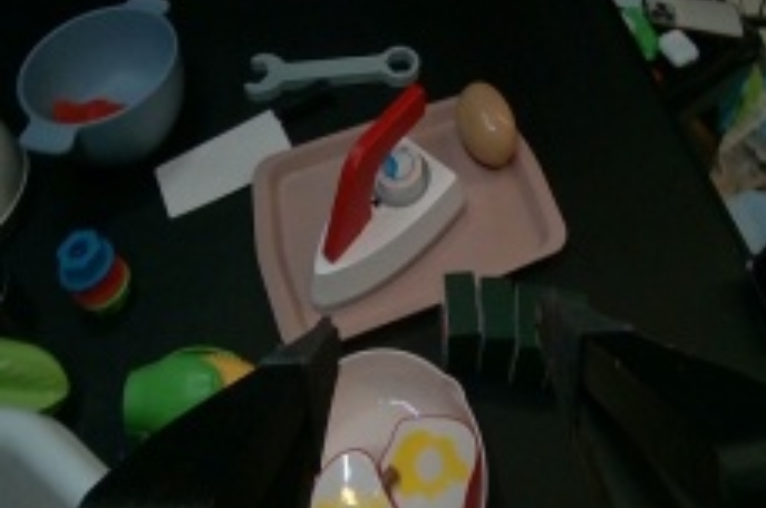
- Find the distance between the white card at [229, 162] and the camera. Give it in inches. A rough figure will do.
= 17
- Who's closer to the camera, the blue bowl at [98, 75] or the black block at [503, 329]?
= black block
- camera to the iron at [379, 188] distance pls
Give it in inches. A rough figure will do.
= 15
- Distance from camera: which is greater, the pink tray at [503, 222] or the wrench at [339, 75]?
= wrench
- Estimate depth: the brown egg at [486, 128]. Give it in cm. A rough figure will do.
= 41
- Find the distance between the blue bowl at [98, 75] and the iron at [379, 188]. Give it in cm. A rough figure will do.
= 27
